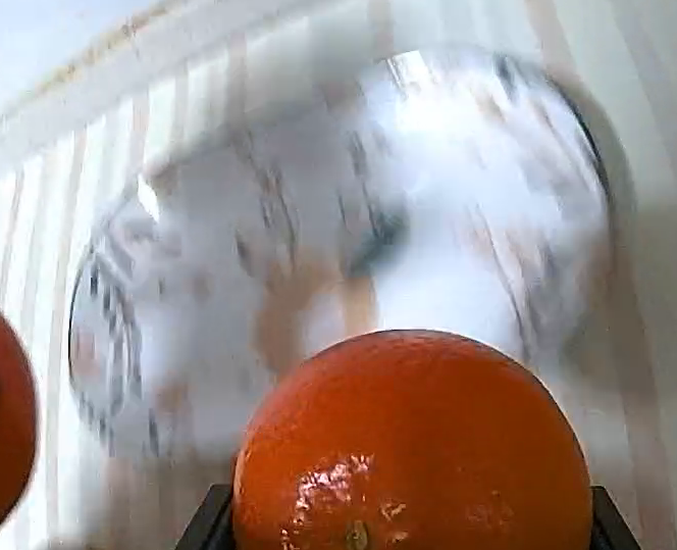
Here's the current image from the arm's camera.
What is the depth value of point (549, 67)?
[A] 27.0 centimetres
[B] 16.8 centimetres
A
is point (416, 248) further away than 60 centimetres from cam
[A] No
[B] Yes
A
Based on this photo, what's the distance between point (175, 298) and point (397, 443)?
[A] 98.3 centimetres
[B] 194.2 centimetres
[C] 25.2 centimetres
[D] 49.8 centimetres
C
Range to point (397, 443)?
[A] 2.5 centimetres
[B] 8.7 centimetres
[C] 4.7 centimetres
B
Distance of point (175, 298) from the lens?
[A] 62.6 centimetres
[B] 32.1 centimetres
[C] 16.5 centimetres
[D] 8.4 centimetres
B
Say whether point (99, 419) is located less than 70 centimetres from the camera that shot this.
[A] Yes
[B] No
A
